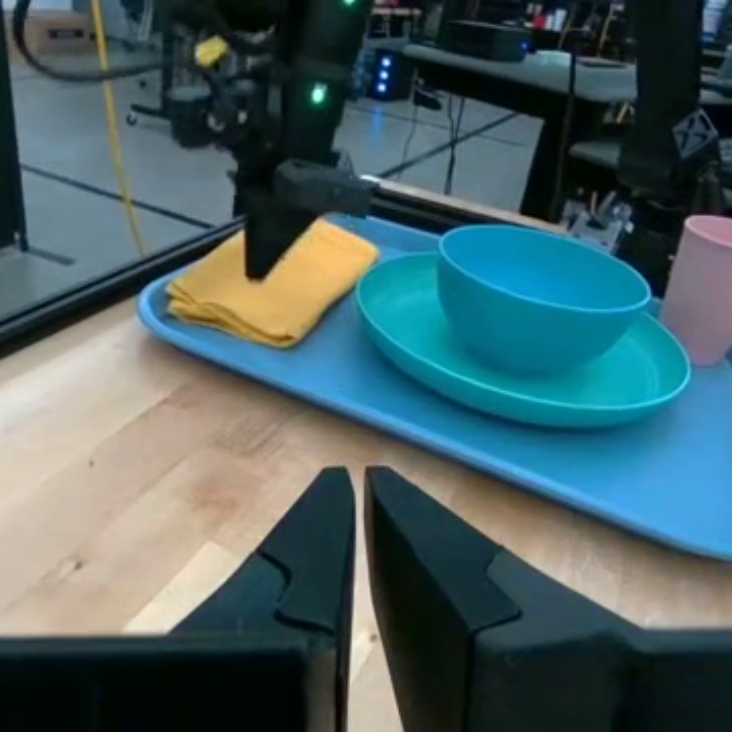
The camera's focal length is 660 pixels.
Q1. Estimate the straight-line distance from the gripper tips to the bowl seen at [543, 312]. Give it in cm.
A1. 34.6 centimetres

Q2. Measured only along the gripper's pointing direction, how far away from the fingertips is the tray seen at [684, 476] (cm)?
A2. 26.6 centimetres

Q3. side-to-side offset of the tray seen at [684, 476] from fingertips
Give it in cm.
A3. right: 23.5 centimetres

Q4. Along the direction of approach, how far does the turquoise plate seen at [517, 399] lie ahead of the tips (cm)?
A4. 28.0 centimetres

Q5. Find the left/right offset of the turquoise plate seen at [517, 399] relative to the tips of the gripper. Give it in cm.
A5. right: 12.9 centimetres

